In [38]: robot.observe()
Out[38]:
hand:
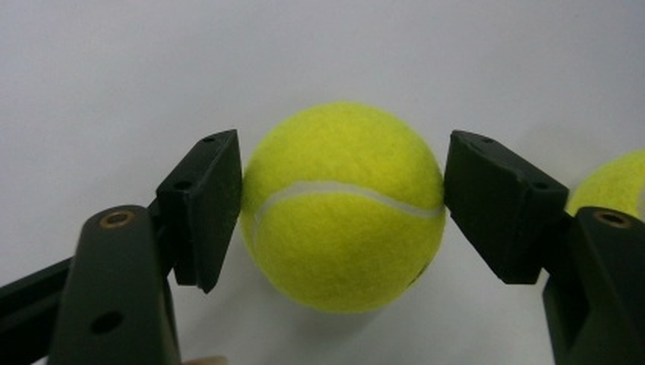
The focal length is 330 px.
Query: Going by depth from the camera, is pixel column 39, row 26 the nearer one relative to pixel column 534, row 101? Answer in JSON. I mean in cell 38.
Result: {"value": true}
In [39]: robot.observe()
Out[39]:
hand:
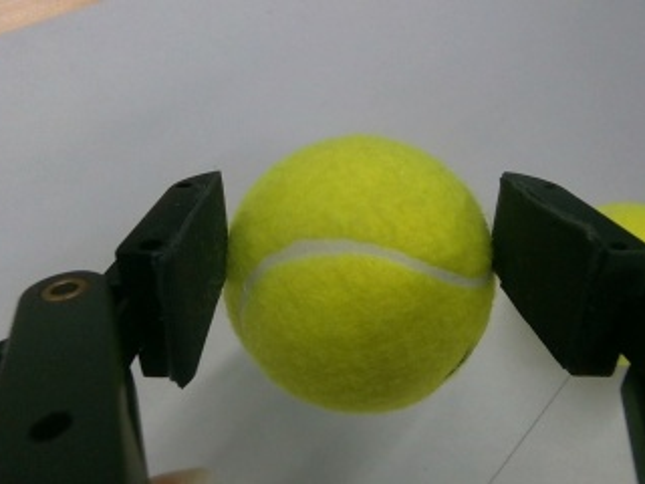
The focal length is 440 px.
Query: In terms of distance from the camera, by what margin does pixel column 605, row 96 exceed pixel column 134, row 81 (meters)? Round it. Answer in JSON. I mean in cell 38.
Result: {"value_m": 0.04}
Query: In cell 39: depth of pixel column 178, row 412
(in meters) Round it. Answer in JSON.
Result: {"value_m": 0.16}
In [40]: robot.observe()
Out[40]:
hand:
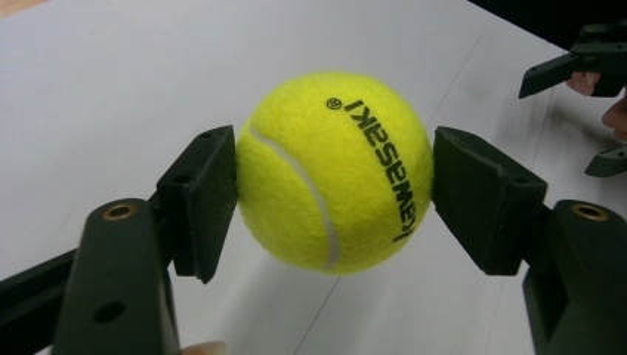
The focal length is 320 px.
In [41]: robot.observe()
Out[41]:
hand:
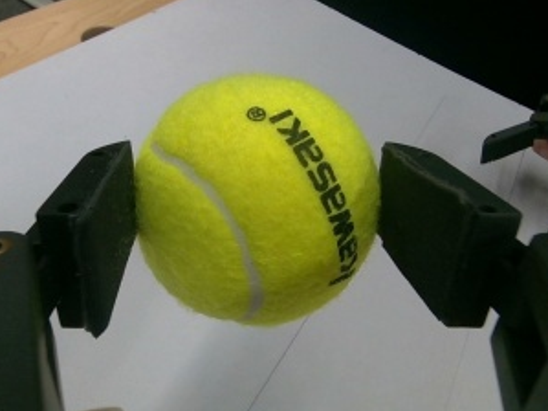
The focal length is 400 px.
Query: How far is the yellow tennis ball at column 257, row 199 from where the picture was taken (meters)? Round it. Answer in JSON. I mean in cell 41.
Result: {"value_m": 0.08}
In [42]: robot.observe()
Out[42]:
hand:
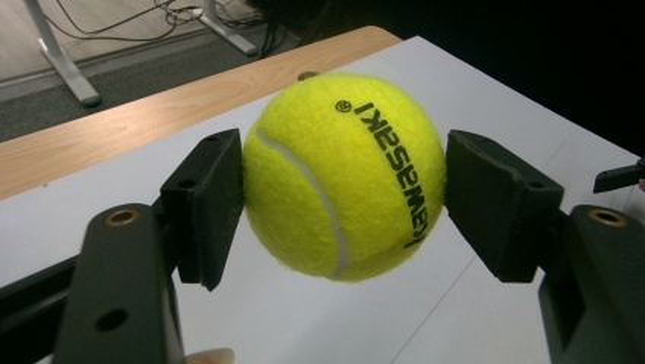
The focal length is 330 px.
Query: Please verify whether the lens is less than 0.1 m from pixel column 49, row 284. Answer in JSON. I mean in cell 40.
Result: {"value": true}
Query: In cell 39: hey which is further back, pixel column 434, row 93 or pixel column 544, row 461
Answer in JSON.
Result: {"value": "pixel column 434, row 93"}
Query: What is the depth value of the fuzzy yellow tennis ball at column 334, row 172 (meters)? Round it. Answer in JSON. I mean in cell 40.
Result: {"value_m": 0.08}
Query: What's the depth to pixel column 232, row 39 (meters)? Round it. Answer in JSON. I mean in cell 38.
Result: {"value_m": 0.17}
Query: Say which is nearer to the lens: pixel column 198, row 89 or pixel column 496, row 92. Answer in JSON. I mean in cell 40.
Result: {"value": "pixel column 198, row 89"}
